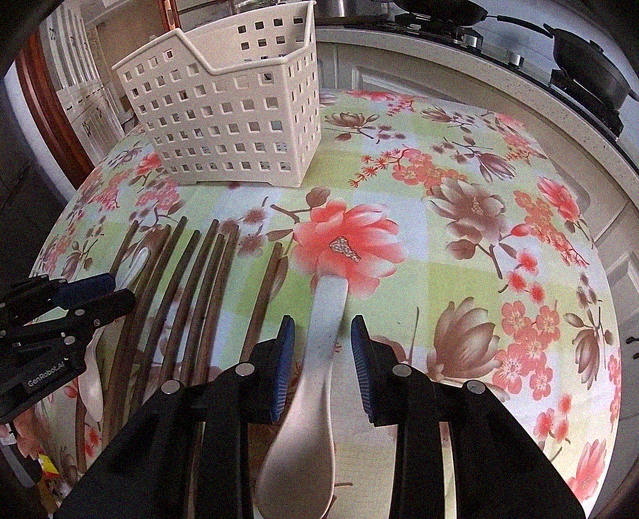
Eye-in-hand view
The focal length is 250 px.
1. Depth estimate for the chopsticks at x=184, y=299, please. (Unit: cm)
About 14.6 cm.
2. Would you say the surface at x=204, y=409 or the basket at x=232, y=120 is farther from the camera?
The basket at x=232, y=120.
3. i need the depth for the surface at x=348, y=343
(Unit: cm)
About 13.0 cm.
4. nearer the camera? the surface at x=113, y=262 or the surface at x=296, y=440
The surface at x=296, y=440.
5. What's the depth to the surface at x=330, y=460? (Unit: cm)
About 9.1 cm.
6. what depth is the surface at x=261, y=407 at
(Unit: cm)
About 6.3 cm.
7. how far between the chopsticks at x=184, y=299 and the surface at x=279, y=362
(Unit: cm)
About 10.0 cm.
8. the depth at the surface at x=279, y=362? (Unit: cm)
About 8.3 cm.
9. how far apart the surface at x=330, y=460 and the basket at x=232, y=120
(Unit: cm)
About 21.2 cm.
